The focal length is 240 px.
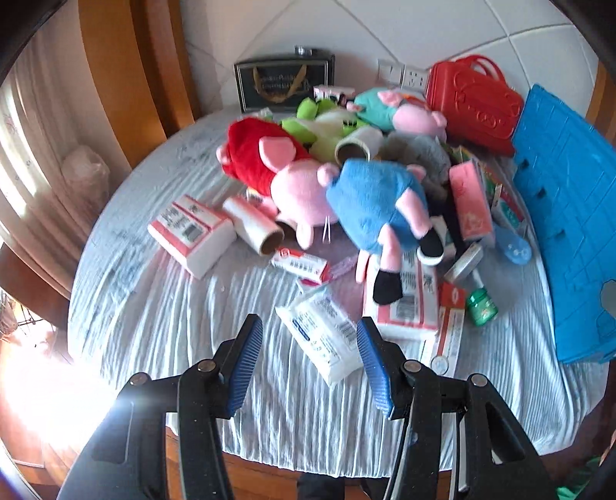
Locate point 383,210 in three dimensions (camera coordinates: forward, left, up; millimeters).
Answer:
(183, -62, 40)

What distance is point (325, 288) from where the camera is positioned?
0.284 m

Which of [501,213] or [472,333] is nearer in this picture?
[472,333]

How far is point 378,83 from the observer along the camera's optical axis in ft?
1.778

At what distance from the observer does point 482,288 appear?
0.814 feet

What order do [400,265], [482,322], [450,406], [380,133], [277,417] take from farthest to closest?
[380,133] > [482,322] > [277,417] > [400,265] > [450,406]

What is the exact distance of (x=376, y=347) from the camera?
0.300 feet

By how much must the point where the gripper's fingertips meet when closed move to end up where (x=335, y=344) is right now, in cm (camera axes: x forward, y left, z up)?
(10.7, -3.0, -5.3)

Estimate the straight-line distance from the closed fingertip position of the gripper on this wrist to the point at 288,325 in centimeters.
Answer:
13.7

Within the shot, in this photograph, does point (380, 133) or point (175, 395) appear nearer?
point (175, 395)

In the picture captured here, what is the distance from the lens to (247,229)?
0.987ft

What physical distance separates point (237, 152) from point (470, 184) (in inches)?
12.45

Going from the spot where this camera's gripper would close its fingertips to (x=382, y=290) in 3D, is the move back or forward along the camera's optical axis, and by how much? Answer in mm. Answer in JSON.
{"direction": "forward", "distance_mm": 53}

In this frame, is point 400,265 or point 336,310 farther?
point 336,310

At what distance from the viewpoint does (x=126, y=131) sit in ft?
2.015

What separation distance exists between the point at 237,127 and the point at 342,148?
0.135 metres

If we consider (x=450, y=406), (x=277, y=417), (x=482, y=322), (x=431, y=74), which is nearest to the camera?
(x=450, y=406)

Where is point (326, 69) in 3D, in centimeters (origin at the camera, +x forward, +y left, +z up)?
(46.2, -5.0, 49.4)

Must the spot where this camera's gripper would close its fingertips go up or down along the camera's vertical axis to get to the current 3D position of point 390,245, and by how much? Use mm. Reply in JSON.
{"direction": "up", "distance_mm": 46}

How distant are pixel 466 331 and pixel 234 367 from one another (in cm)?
30.0

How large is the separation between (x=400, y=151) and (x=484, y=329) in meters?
0.289

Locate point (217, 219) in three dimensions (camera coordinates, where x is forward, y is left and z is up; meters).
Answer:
(0.296, 0.119, 0.054)

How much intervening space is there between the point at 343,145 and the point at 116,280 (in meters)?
0.402

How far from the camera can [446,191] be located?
0.972ft

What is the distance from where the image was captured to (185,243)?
0.899ft

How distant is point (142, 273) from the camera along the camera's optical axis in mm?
307

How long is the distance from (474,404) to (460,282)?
10.65 inches
